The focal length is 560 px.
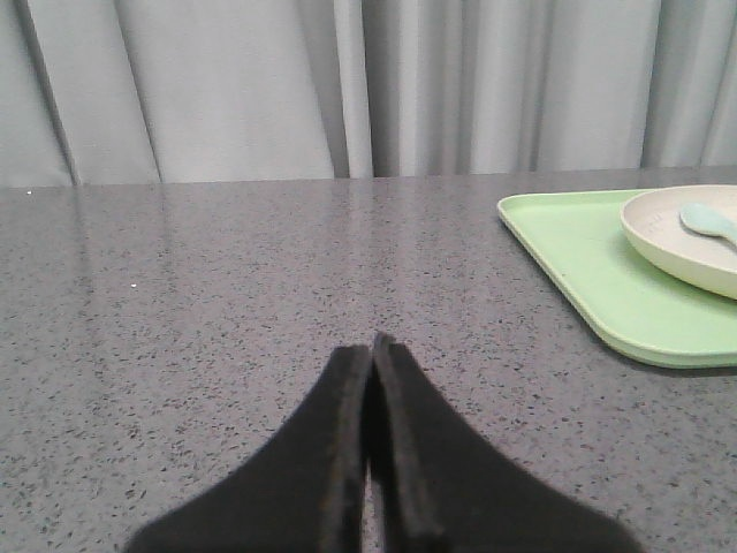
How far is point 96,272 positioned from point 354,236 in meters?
0.194

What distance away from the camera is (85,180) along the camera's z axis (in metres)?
0.633

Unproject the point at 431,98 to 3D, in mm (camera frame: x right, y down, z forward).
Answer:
(69, -170, 633)

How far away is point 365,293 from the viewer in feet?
1.194

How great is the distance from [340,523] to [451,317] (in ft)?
0.900

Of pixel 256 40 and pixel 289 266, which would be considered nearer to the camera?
pixel 289 266

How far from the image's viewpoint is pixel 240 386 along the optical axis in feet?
0.894

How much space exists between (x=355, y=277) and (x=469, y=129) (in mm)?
333

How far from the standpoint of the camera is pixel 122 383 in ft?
0.914

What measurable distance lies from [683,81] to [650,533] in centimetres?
57.7

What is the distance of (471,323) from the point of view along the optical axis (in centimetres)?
32.3

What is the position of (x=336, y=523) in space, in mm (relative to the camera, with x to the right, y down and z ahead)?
(-3, 29, 61)

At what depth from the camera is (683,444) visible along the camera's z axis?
0.229 metres

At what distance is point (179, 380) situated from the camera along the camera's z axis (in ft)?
0.916

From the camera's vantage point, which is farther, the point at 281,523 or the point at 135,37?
the point at 135,37

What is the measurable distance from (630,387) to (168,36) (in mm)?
541

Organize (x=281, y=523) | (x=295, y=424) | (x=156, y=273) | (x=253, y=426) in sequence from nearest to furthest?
(x=281, y=523)
(x=295, y=424)
(x=253, y=426)
(x=156, y=273)

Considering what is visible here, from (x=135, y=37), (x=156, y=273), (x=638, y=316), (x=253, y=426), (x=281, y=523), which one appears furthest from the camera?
(x=135, y=37)

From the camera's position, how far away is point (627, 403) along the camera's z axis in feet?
0.827

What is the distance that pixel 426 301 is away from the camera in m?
0.351

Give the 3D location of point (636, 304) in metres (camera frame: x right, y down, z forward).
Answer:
(0.158, 0.032, 0.336)

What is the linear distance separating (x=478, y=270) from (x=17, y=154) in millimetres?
526

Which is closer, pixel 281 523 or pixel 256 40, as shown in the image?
pixel 281 523
